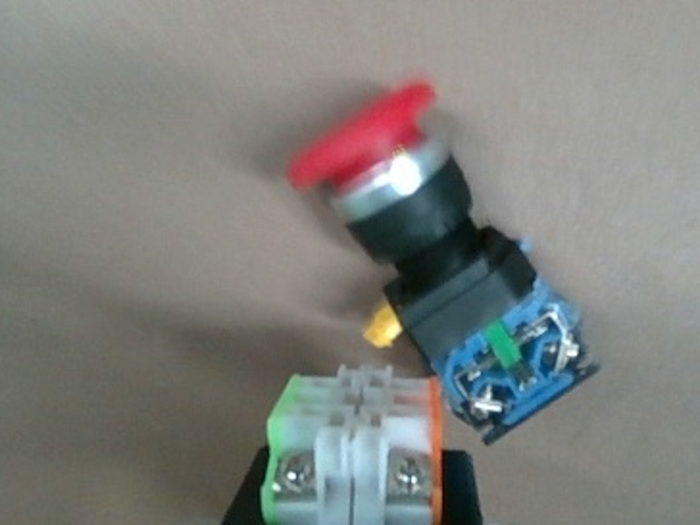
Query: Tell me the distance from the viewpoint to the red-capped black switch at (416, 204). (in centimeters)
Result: 15.7 centimeters
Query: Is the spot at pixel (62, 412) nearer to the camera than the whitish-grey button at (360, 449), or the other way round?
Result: the whitish-grey button at (360, 449)
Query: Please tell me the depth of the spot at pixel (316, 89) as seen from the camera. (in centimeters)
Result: 18.2 centimeters
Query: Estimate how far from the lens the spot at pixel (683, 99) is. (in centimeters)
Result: 18.4 centimeters
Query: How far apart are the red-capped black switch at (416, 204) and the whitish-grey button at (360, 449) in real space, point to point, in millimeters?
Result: 54 millimeters
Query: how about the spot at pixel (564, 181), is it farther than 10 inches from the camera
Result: no
